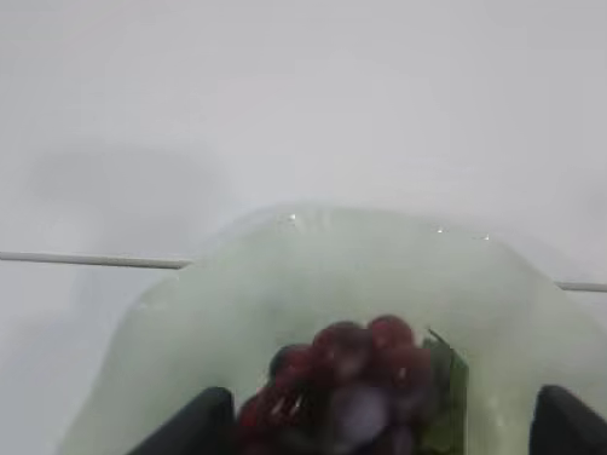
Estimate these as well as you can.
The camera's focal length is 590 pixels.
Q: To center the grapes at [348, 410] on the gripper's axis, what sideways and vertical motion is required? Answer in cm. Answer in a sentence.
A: To center the grapes at [348, 410] on the tool axis, the gripper moves 1.0 cm left and 3.1 cm down.
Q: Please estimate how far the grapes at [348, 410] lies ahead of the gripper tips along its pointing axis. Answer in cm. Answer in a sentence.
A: In the pointing direction, the distance still to close between the jaws and the grapes at [348, 410] is 5.1 cm.
